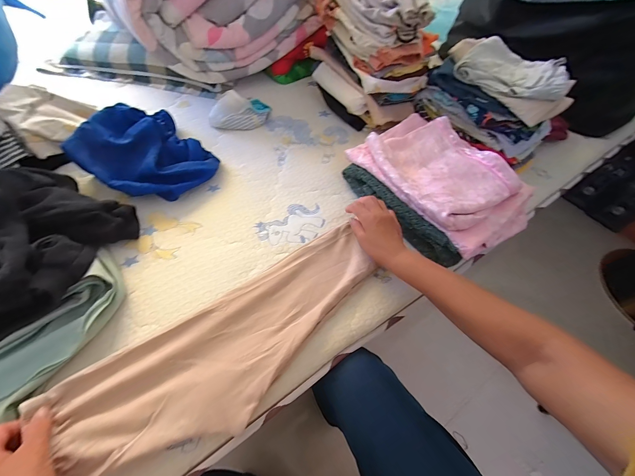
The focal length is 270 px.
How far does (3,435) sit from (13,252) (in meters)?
0.217

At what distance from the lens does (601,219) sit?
1263 mm

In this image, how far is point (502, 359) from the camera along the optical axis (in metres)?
0.350

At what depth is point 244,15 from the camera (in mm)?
718

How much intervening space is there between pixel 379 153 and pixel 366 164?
0.111 ft

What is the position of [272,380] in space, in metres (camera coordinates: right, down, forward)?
(-0.061, 0.193, 0.370)

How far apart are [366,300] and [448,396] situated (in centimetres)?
69.9

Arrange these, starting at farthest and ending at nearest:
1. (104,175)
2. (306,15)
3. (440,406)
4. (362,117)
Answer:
(440,406) > (306,15) > (362,117) > (104,175)

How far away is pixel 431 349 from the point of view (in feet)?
3.104

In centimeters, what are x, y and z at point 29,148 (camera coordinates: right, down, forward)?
(-58.0, -18.1, 54.9)

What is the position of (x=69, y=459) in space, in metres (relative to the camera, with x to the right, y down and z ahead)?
(-0.274, 0.245, 0.302)

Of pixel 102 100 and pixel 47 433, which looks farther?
pixel 102 100

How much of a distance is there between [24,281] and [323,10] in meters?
0.792

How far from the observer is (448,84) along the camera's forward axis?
24.85 inches

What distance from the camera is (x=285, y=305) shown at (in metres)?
0.434

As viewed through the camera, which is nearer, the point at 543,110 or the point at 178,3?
the point at 543,110

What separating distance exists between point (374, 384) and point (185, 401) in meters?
0.262

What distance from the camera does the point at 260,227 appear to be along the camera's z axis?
53.5 cm

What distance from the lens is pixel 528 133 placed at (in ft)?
1.936

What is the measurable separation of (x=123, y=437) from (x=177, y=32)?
84.3 cm

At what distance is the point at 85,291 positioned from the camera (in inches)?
16.21

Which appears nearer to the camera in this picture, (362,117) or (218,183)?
(218,183)

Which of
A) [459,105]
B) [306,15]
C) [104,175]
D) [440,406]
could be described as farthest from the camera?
[440,406]
